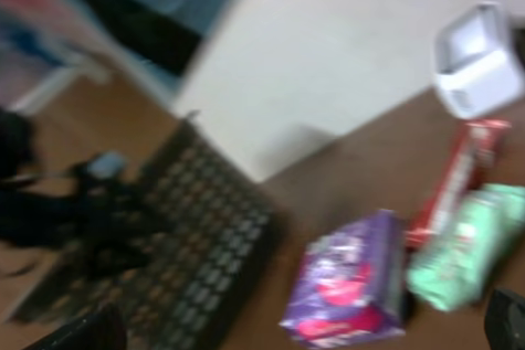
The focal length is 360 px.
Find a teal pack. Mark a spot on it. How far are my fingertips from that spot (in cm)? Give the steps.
Where the fingertips would meet: pixel (295, 326), depth ≈ 9.5 cm
Teal pack: pixel (452, 263), depth ≈ 28.1 cm
Ahead = object depth - fingertip depth = 28.1 - 9.5 = 18.6 cm
Right of the fingertips ≈ 12.3 cm
Down from the fingertips ≈ 1.9 cm
Straight-line distance = √(ahead² + right² + down²) = √(18.6² + 12.3² + 1.9²) = 22.4 cm
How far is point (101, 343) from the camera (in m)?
0.082
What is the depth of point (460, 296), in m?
0.266
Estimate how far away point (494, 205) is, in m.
0.277
